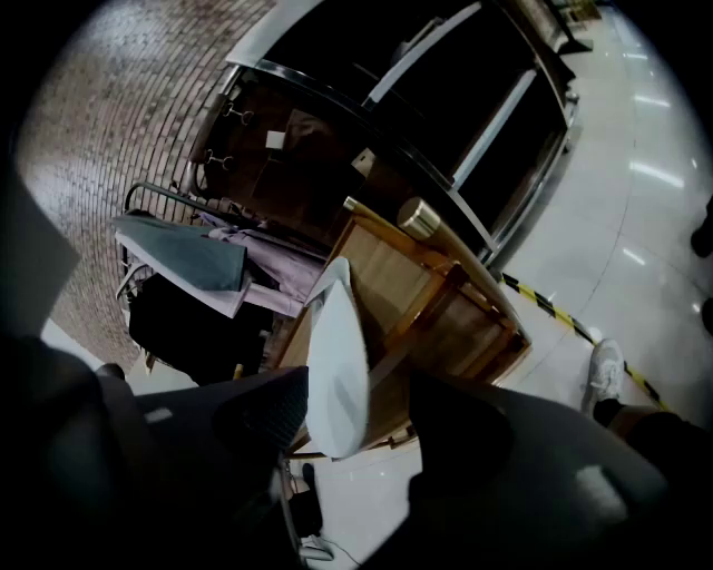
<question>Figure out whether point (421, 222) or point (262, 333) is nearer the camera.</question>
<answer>I'd say point (421, 222).</answer>
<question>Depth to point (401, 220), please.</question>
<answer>Roughly 4.3 in from the viewpoint.</answer>
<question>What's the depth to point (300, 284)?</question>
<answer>Maybe 19.2 in.</answer>
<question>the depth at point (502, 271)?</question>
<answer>About 24.7 in from the camera.</answer>
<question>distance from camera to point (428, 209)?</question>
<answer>Approximately 3.9 in.</answer>
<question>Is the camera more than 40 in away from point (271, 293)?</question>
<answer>Nope</answer>
